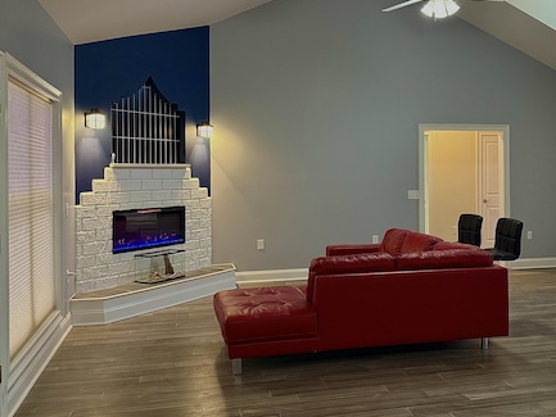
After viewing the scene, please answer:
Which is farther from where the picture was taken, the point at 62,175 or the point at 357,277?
the point at 62,175

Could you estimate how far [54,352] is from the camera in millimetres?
4881

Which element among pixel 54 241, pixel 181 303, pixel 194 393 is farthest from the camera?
pixel 181 303

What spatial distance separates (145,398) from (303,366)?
3.76 ft

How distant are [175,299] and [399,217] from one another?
3.22m

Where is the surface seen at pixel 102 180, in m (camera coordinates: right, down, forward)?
(-1.83, -0.30, 6.22)

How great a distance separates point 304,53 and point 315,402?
5.06 metres

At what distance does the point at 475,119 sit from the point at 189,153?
13.3 feet

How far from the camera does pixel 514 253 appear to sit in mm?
6328

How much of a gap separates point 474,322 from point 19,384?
3.23 m

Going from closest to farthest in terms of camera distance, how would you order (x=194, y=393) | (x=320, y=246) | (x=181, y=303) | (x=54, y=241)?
(x=194, y=393), (x=54, y=241), (x=181, y=303), (x=320, y=246)

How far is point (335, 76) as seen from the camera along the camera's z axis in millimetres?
7639

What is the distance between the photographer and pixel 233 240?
754cm

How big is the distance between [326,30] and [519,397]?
213 inches

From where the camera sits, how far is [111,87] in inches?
247

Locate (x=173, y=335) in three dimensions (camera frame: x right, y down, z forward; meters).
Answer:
(-0.91, 1.11, 5.30)

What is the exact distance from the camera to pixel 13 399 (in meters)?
3.77

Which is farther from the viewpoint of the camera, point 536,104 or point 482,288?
point 536,104

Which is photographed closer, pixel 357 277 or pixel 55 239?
pixel 357 277

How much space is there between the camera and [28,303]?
175 inches

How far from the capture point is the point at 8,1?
354 cm

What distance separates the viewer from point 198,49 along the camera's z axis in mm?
7192

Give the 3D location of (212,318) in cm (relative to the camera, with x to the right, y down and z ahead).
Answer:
(-63, 108, 584)
